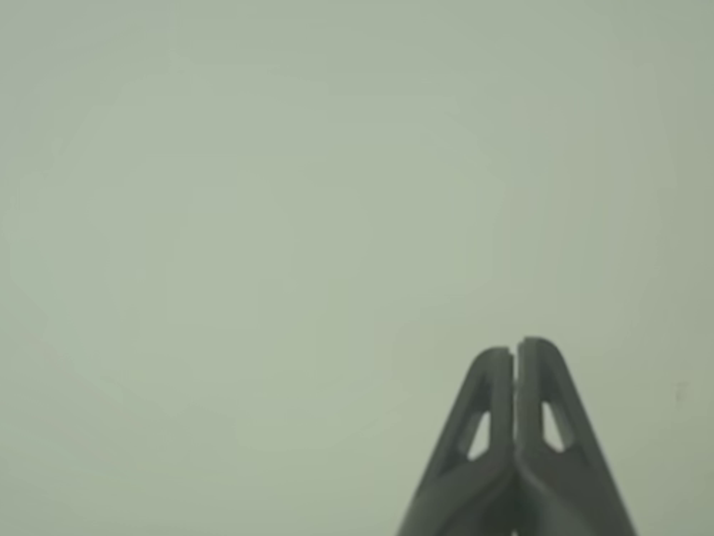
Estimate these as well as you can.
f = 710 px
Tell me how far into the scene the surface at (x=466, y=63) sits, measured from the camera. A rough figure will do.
About 67 centimeters from the camera.
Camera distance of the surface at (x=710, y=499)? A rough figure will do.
The depth is 93 centimeters.
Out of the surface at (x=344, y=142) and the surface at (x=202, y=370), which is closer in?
The closer one is the surface at (x=344, y=142).
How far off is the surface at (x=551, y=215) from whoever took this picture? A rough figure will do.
The depth is 74 centimeters.
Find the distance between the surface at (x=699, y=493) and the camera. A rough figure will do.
It's 93 centimeters away.
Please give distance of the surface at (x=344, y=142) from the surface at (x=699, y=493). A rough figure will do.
Estimated: 70 centimeters.
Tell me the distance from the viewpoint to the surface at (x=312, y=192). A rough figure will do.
75 centimeters.
